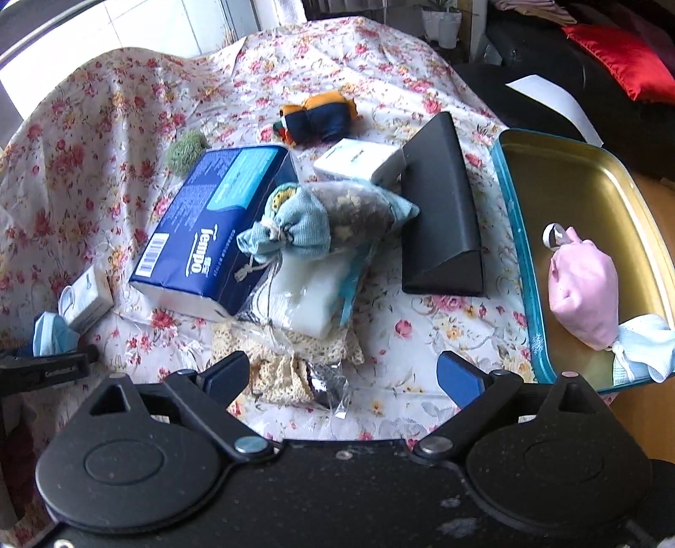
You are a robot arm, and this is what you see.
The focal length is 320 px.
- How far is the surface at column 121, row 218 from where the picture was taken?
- I'd estimate 30.0 cm.
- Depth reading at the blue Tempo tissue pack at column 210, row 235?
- Around 20.5 cm.
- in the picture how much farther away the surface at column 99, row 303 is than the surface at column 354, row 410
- Around 5.3 cm deeper.
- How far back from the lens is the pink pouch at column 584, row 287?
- Approximately 17.4 cm.
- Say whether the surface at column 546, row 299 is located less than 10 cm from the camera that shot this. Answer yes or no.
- no
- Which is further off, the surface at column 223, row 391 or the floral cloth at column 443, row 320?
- The floral cloth at column 443, row 320.
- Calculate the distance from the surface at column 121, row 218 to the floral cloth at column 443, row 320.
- ~35.9 cm
